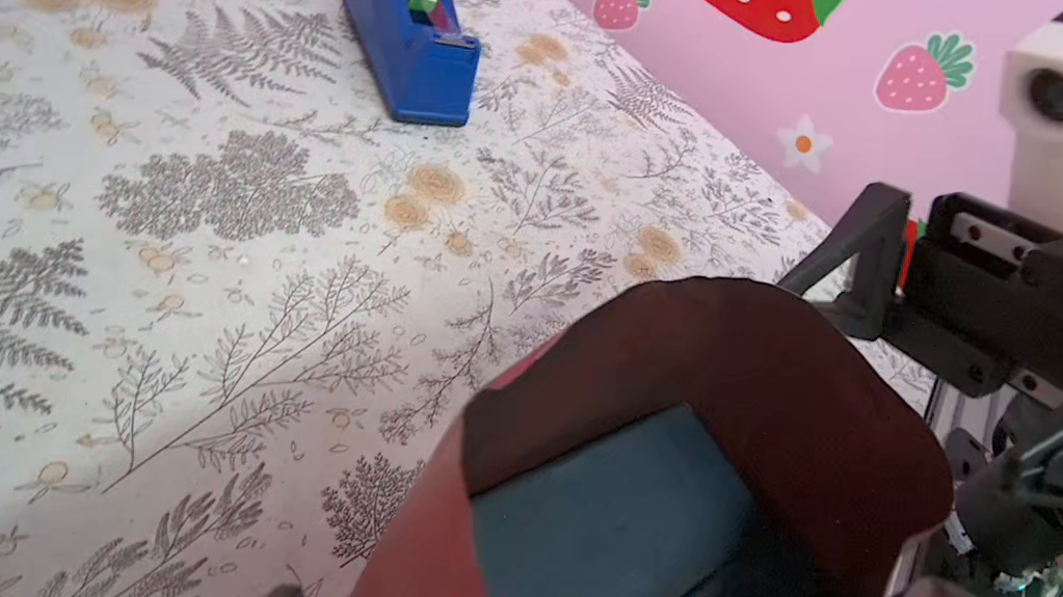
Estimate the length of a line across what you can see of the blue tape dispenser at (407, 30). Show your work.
Real size ≈ 7.7 cm
Edge pixels: (365, 50), (455, 8)
Size in the image = √((455 − 365)² + (50 − 8)²) = 99 px
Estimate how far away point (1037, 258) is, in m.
0.253
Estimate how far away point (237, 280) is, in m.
0.363
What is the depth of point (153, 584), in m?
0.259
